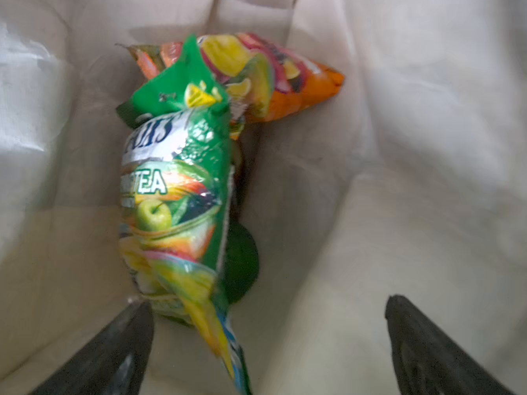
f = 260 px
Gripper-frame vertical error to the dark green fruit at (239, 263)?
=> 68mm down
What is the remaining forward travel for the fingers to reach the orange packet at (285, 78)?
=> 129mm
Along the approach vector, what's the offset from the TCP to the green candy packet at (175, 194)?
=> 55mm
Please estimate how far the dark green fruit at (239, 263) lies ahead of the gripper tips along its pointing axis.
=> 86mm
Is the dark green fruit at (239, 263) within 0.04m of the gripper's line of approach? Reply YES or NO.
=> NO
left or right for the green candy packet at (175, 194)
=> left
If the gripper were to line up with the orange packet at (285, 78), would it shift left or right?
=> right
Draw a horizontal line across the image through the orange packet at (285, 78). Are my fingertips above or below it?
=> below
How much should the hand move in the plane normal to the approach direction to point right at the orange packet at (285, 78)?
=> 13mm right / 53mm up
